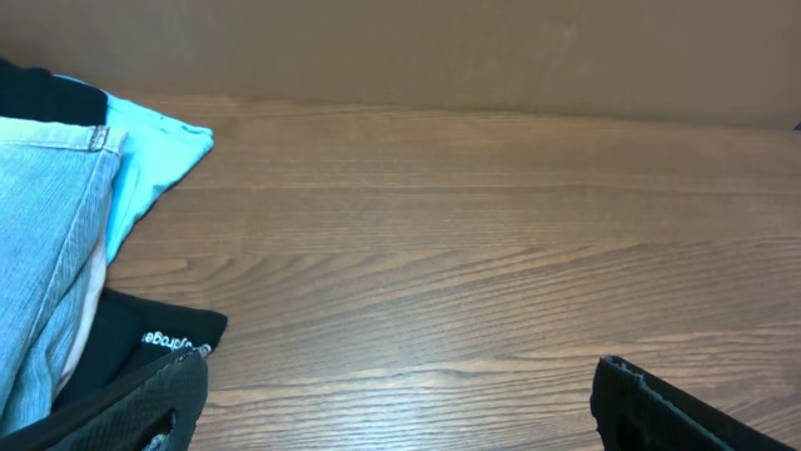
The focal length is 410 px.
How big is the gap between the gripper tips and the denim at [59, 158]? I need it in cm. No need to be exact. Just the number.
41
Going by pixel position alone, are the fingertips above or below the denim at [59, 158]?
below
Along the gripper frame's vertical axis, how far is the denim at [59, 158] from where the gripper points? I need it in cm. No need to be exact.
down 3
